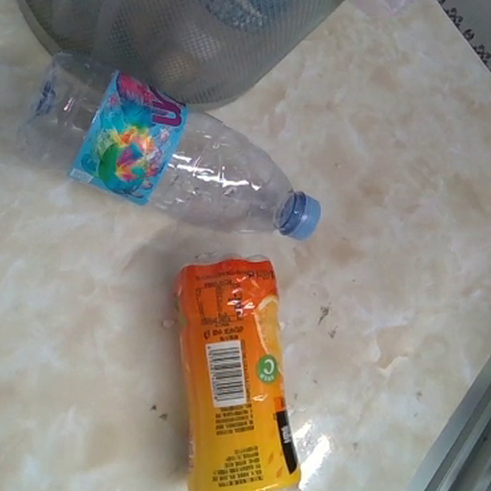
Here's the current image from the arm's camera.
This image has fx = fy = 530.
If the blue-labelled bottle near column 156, row 152's image x-coordinate (increasing rightward) were mistakenly reported using the orange bottle near column 236, row 399's, would the value be too small or too large?
=> too large
If I'm facing the camera, should I look to my right or left of the blue-labelled bottle near column 156, row 152 to find the orange bottle near column 236, row 399?
=> left
